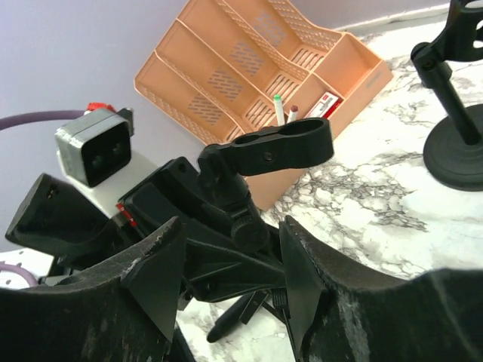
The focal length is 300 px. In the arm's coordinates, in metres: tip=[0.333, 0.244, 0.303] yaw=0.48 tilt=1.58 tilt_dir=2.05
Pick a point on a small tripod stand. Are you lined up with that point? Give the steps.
Small tripod stand: pixel (453, 147)
Spot straight below the gripper: (428, 330)
Error right in the image ≈ 0.110 m
Error up in the image ≈ 0.177 m
Image right, in the arm's axes = (cos(yaw), sin(yaw)) = (cos(0.48), sin(0.48)) = (0.887, 0.462)
Image up, in the arm's axes = (-sin(yaw), cos(yaw)) = (-0.462, 0.887)
Move = error right * image right + error up * image up = 0.110 * (0.887, 0.462) + 0.177 * (-0.462, 0.887) = (0.016, 0.208) m
New position = tip + move = (0.333, 0.244) + (0.016, 0.208) = (0.349, 0.452) m
Length of the move = sqrt(0.016^2 + 0.208^2) = 0.209 m
Lined up (within 0.02 m)? 0.209 >= 0.02, so no
